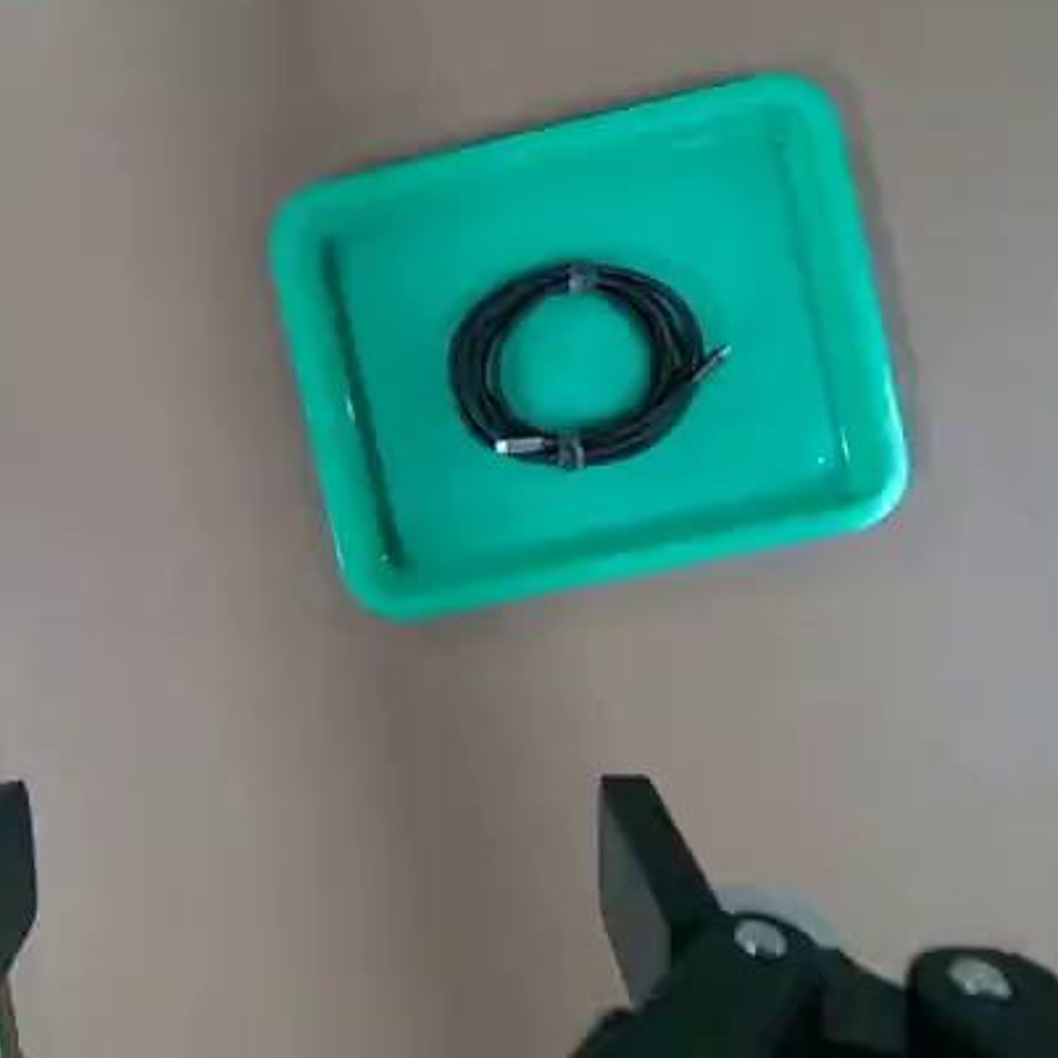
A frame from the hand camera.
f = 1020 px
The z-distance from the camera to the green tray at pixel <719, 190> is 24.0 in.
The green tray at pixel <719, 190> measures 13.2 in across.
